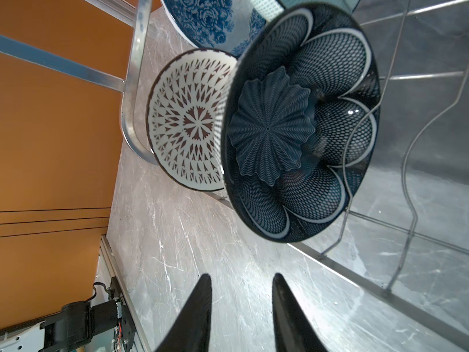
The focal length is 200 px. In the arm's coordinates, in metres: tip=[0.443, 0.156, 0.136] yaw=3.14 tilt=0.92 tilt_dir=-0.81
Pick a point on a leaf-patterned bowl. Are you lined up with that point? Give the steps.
Leaf-patterned bowl: at (288, 193)
Where the gripper would land if lowered straight down: (332, 246)
Error right in the image ≈ -0.004 m
Error up in the image ≈ 0.043 m
Image right, in the arm's axes = (cos(yaw), sin(yaw)) = (cos(3.14), sin(3.14)) = (-1.000, 0.002)
Image up, in the arm's axes = (-sin(yaw), cos(yaw)) = (-0.002, -1.000)
Move = error right × image right + error up × image up = -0.004 × (-1.000, 0.002) + 0.043 × (-0.002, -1.000) = (0.004, -0.043) m
Goal = tip + move = (0.443, 0.156) + (0.004, -0.043) = (0.447, 0.113) m
Distance to move = √(0.004² + (-0.043)²) = 0.043 m
Lined up (within 0.02 m)? 0.043 ≥ 0.02, so no
